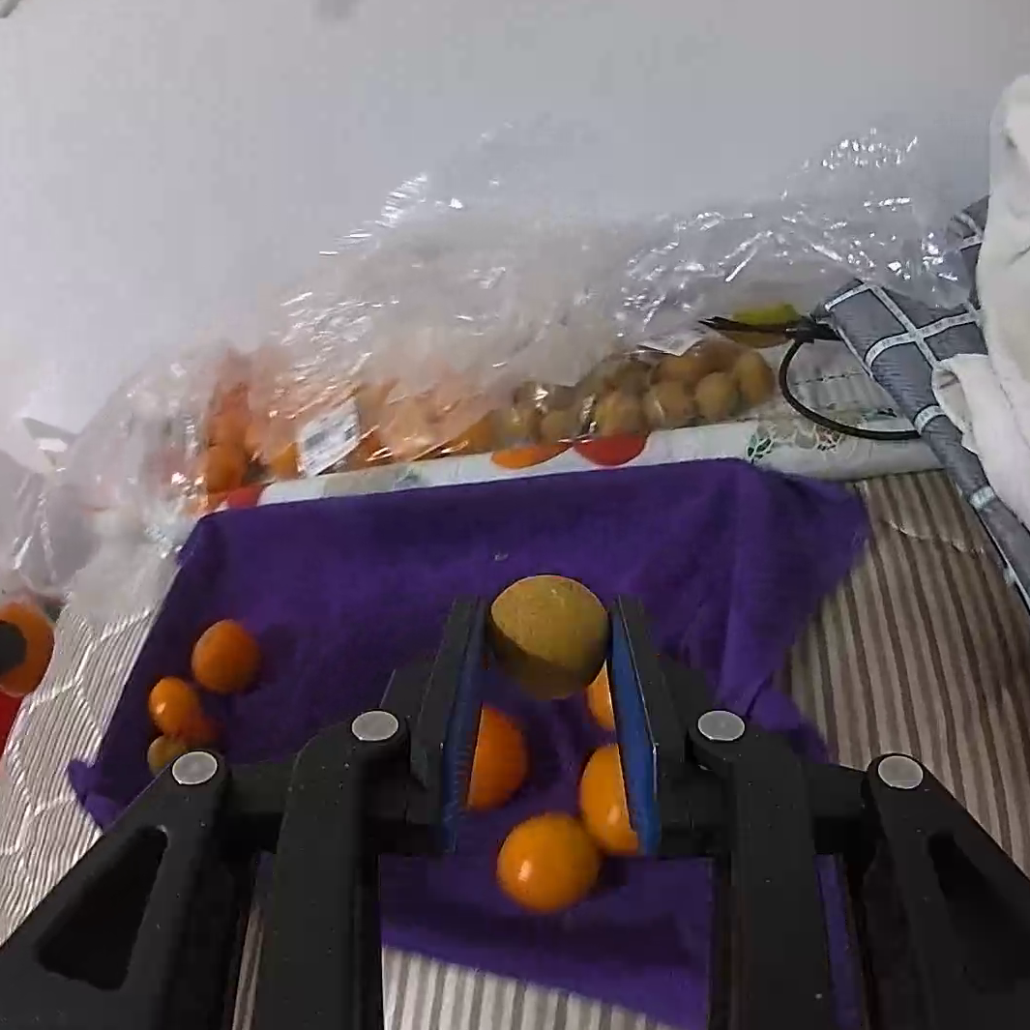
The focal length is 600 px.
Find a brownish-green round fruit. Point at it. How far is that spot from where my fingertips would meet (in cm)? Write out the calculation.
Where the fingertips would meet: at (552, 625), depth: about 12.9 cm
Brownish-green round fruit: at (548, 637), depth: about 11.0 cm
Forward = object depth - fingertip depth = 11.0 - 12.9 = -1.9 cm
Right of the fingertips: about -0.1 cm
Down from the fingertips: about -0.3 cm
Total distance = sqrt(forward^2 + right^2 + down^2) = sqrt((-1.9)^2 + (-0.1)^2 + (-0.3)^2) = 1.9 cm
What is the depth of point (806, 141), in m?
0.30
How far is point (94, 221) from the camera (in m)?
0.37
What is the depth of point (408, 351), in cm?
36.1
